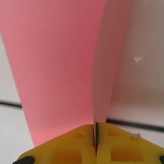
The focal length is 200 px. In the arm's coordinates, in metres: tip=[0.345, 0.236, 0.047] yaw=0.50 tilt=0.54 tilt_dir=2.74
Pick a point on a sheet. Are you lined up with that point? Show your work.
Sheet: pixel (56, 49)
Going straight down, the gripper lands at: (114, 113)
Error right in the picture ~ -0.035 m
Error up in the picture ~ 0.041 m
Picture right, in the arm's axes = (cos(yaw), sin(yaw)) = (cos(0.50), sin(0.50)) = (0.878, 0.479)
Picture up, in the arm's axes = (-sin(yaw), cos(yaw)) = (-0.479, 0.878)
Move = error right * picture right + error up * picture up = -0.035 * (0.878, 0.479) + 0.041 * (-0.479, 0.878) = (-0.050, 0.019) m
New position = tip + move = (0.345, 0.236) + (-0.050, 0.019) = (0.295, 0.255) m
Distance to move = sqrt((-0.050)**2 + 0.019**2) = 0.053 m
Lined up (within 0.02 m)? 0.053 >= 0.02, so no
